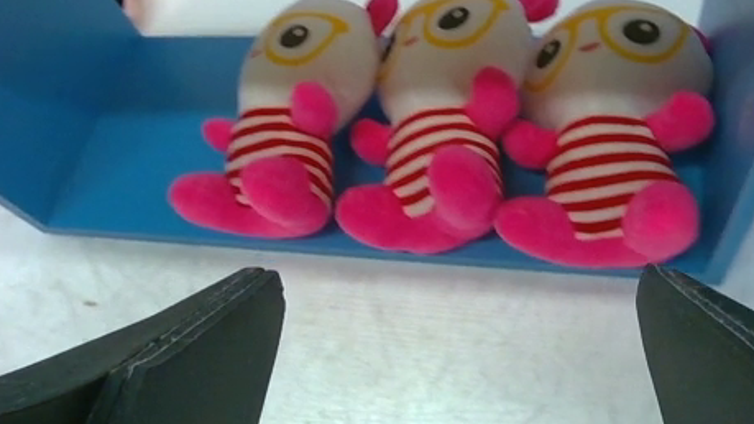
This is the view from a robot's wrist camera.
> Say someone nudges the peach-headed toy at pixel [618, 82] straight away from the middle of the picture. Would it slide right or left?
Right.
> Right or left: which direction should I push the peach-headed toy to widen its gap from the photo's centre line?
Right.
